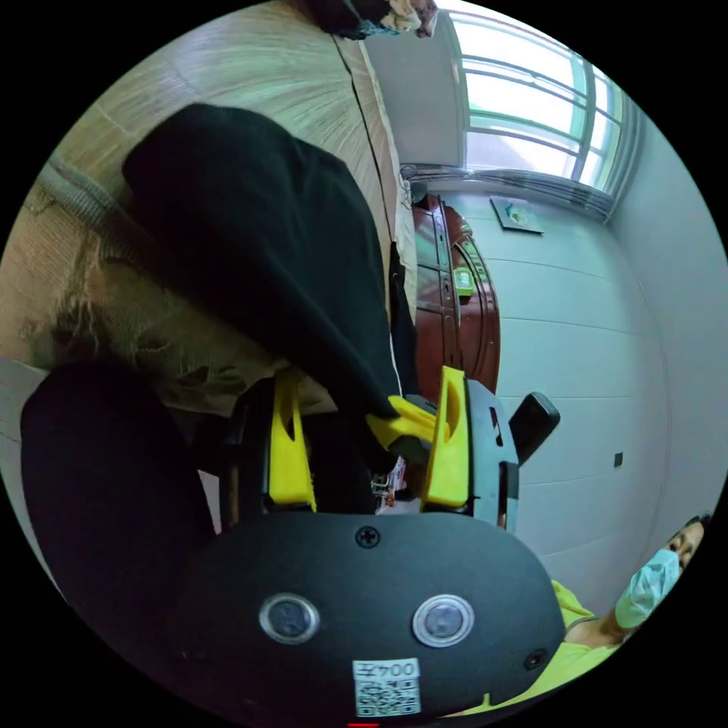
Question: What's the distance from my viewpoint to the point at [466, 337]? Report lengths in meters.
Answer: 1.40

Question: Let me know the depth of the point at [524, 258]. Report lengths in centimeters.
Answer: 150

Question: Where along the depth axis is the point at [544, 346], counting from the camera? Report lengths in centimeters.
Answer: 129

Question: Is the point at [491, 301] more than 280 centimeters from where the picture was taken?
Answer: No

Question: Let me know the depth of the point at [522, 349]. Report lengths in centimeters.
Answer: 133

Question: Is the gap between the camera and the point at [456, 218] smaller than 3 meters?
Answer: Yes

